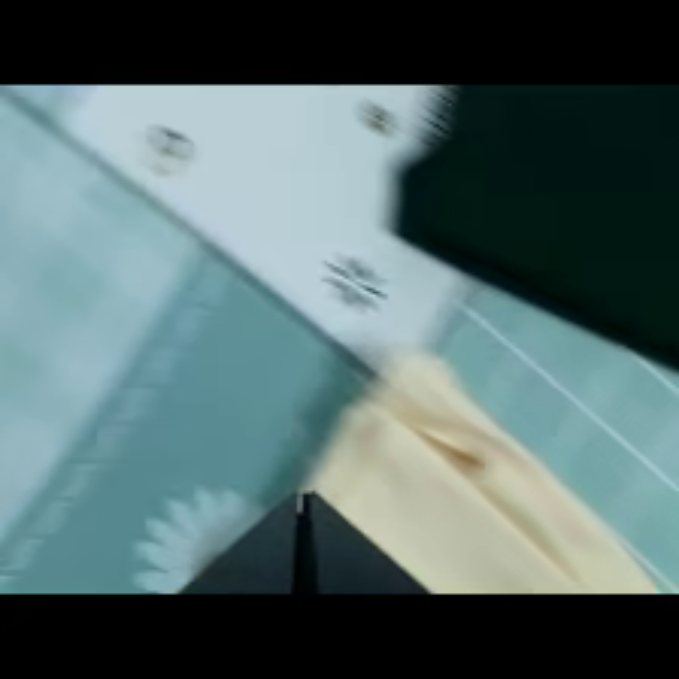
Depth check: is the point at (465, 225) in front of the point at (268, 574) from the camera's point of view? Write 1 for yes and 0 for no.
0
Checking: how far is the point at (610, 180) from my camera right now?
49.8 centimeters
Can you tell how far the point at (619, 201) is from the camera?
49.7 centimeters
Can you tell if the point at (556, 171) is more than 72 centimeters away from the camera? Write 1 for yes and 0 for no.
0
